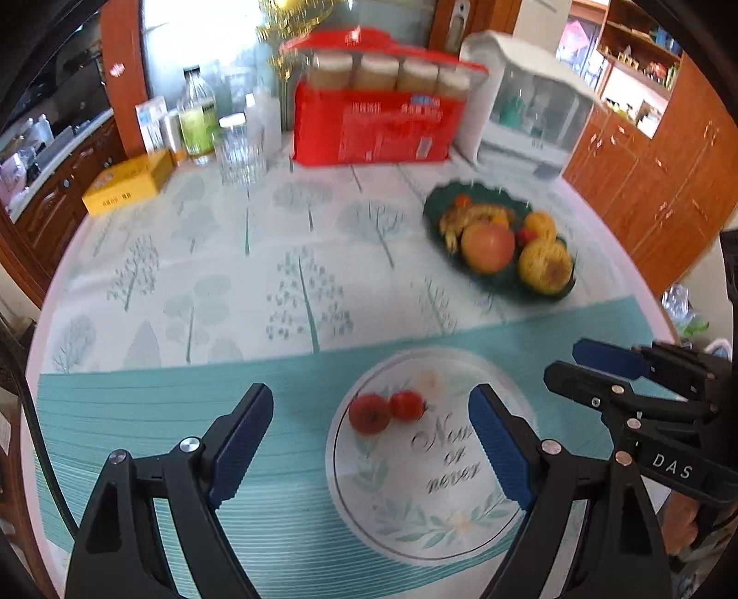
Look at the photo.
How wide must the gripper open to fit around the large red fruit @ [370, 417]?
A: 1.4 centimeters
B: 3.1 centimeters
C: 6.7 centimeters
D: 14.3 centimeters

B

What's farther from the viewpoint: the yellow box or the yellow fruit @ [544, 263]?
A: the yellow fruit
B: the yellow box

B

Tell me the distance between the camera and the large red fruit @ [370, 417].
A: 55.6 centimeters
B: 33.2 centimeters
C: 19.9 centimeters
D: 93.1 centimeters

C

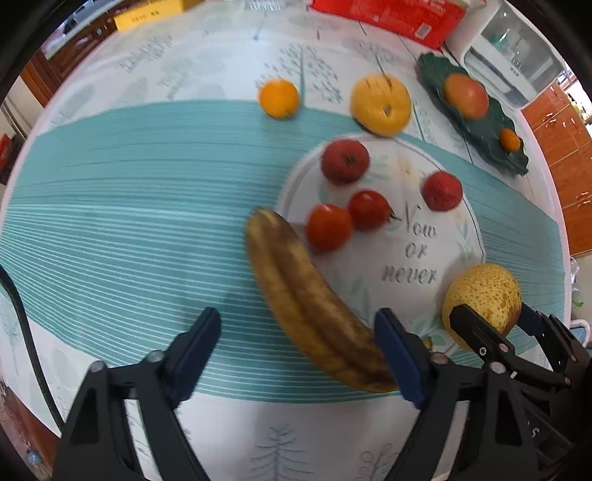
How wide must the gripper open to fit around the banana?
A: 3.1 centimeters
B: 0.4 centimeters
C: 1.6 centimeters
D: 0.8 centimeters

A

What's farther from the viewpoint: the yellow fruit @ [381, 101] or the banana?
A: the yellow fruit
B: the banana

A

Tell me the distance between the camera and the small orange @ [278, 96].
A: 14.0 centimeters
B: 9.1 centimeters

A

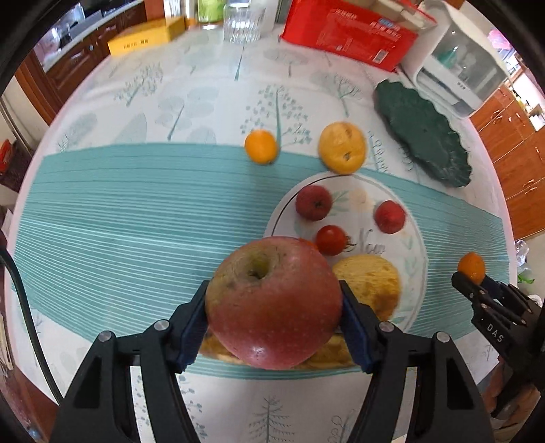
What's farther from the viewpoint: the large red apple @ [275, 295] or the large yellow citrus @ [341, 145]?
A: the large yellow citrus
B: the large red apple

A

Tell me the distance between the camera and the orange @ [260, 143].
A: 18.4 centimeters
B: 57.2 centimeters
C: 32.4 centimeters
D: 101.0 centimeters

A

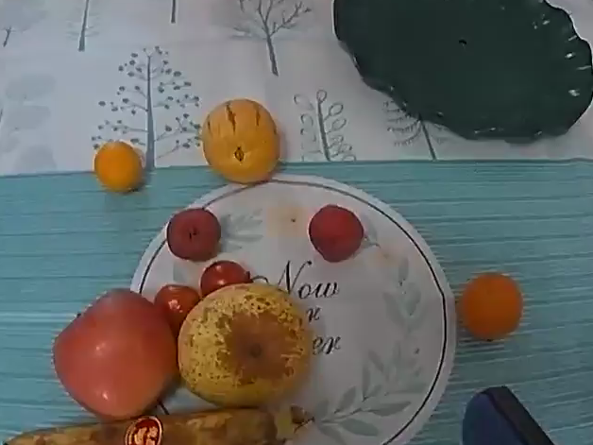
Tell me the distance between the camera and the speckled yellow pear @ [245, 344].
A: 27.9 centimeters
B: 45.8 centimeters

A

